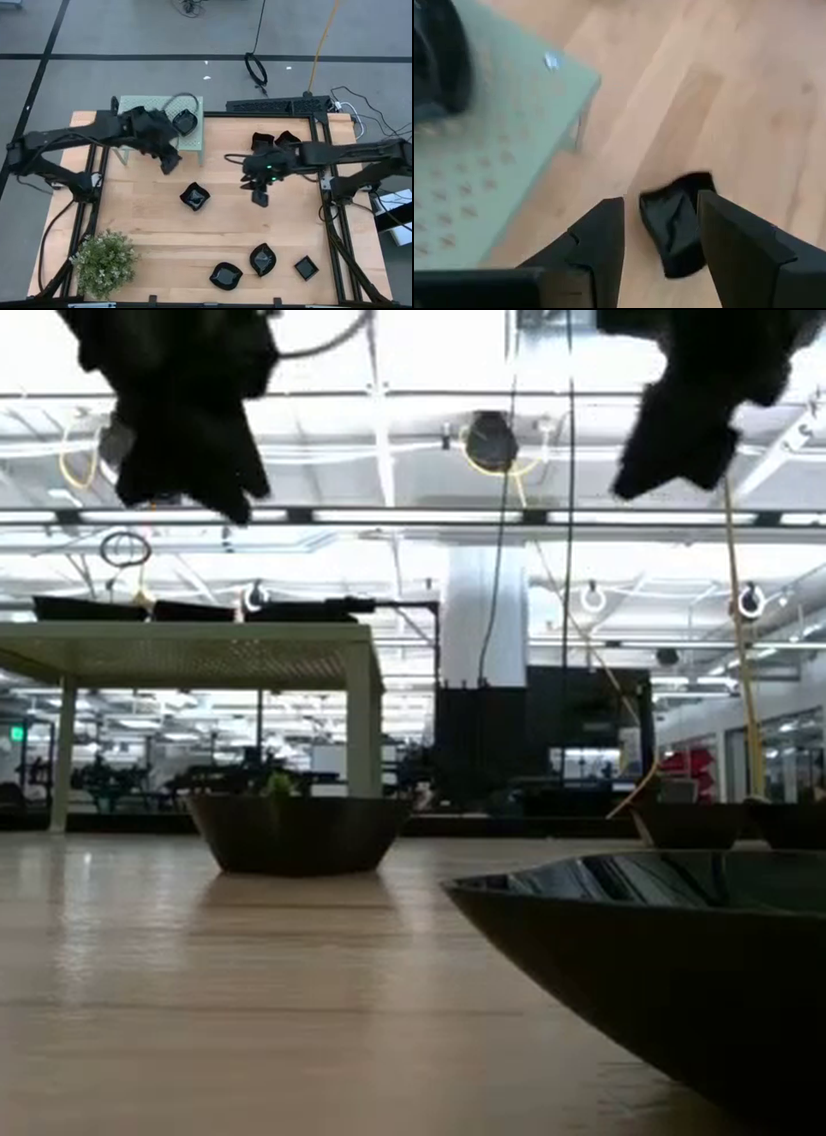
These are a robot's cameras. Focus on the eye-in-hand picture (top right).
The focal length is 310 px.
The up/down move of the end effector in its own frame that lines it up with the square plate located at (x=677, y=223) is 12.4 cm down.
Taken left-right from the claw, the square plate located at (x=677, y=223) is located 3.8 cm to the right.
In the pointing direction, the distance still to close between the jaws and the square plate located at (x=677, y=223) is 17.1 cm.
